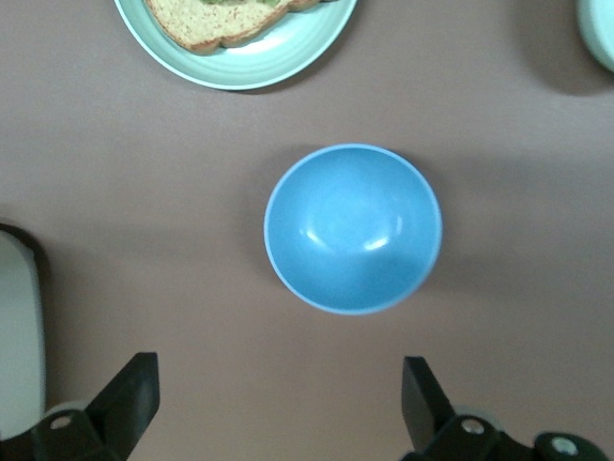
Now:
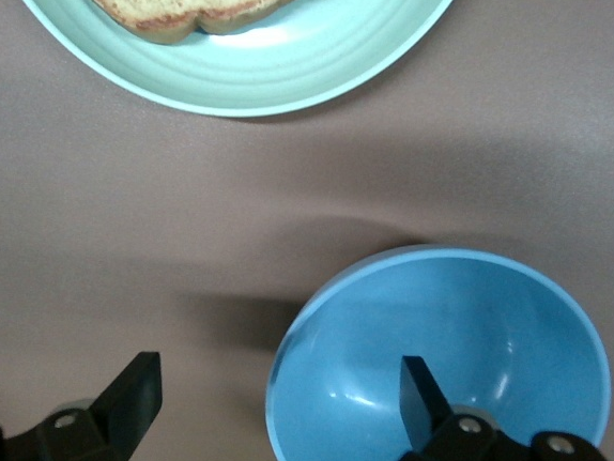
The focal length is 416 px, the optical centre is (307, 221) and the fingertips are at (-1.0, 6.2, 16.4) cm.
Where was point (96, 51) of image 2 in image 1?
[171, 62]
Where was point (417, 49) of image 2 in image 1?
[338, 47]
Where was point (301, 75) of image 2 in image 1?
[276, 66]
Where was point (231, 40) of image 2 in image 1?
[238, 50]
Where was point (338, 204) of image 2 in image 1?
[300, 136]
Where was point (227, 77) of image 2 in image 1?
[237, 70]
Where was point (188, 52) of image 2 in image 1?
[216, 59]
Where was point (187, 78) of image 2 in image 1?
[217, 72]
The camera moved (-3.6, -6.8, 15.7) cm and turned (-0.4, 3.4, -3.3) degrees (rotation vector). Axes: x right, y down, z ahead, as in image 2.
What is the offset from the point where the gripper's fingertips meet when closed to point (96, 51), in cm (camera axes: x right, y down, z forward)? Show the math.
Match in image 1: (171, 62)
Lens distortion: small
Without the rotation = (171, 62) rotated by (0.4, -3.4, 3.3) degrees = (152, 47)
Parallax in x = 152 - 96 = 56 px
Pixels from centre = 152 - 307 = -155 px
Depth = (focal length * move right - pixels from centre * move ahead) / parallax = (416 * (-3.6) - (-155) * 15.7) / 56 = (-1497.6 - (-2433.5)) / 56 = 935.9 / 56 = 16.7 cm
Right of the camera = (x - centre x) * depth / focal length = (96 - 307) * 16.7 / 416 = -8.5 cm
Down from the camera = (y - centre y) * depth / focal length = (51 - 221) * 16.7 / 416 = -6.8 cm
Offset = (right, down, depth) - fingertips = (-8.5, -6.8, 16.7) - (-1.0, 6.2, 16.4) = (-7.5, -13.0, 0.3) cm
If I closed now, would that point be between the fingertips? no
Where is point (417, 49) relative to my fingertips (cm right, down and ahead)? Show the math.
Match in image 1: (338, 47)
Lens distortion: small
Without the rotation = (338, 47) rotated by (0.4, -3.4, 3.3) degrees = (323, 46)
Parallax in x = 323 - 417 = -94 px
Pixels from centre = 323 - 307 = 16 px
Depth = (focal length * move right - pixels from centre * move ahead) / parallax = (416 * (-3.6) - 16 * 15.7) / (-94) = (-1497.6 - 251.2) / (-94) = -1748.8 / (-94) = 18.6 cm
Right of the camera = (x - centre x) * depth / focal length = (417 - 307) * 18.6 / 416 = 4.9 cm
Down from the camera = (y - centre y) * depth / focal length = (49 - 221) * 18.6 / 416 = -7.7 cm
Offset = (right, down, depth) - fingertips = (4.9, -7.7, 18.6) - (-1.0, 6.2, 16.4) = (5.9, -13.9, 2.2) cm
If I closed now, would that point be between the fingertips? no
